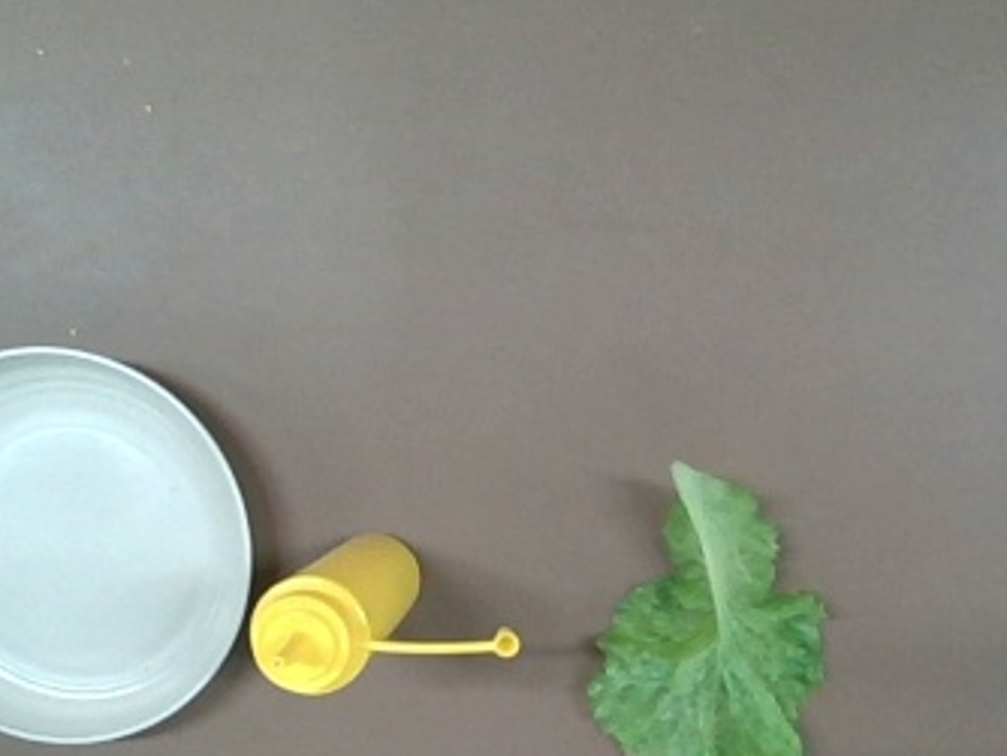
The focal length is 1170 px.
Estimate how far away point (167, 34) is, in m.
0.558
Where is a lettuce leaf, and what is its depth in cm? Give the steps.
Location: (716, 658)
Edges: (625, 599), (822, 682)
Size in the image = √((822 − 625)² + (682 − 599)²) = 214 px
Actual size ≈ 10.8 cm
Depth = focal length × actual size ÷ size in the image = 1170 × 10.8 ÷ 214 = 59.0 cm
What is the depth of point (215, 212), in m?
0.570
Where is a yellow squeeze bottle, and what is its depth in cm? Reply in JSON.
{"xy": [321, 624], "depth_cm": 44.5}
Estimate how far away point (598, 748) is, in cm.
60.5
